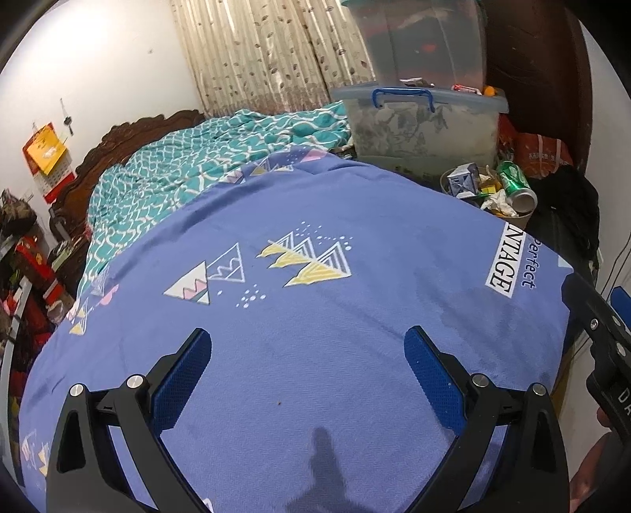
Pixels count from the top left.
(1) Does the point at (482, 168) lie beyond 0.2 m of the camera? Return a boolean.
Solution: True
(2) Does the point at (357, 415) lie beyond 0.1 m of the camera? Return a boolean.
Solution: True
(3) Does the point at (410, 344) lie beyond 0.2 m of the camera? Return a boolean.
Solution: False
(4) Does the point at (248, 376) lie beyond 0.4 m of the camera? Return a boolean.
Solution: False
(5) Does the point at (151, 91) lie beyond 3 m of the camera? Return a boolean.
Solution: False
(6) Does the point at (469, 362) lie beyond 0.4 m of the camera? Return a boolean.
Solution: False
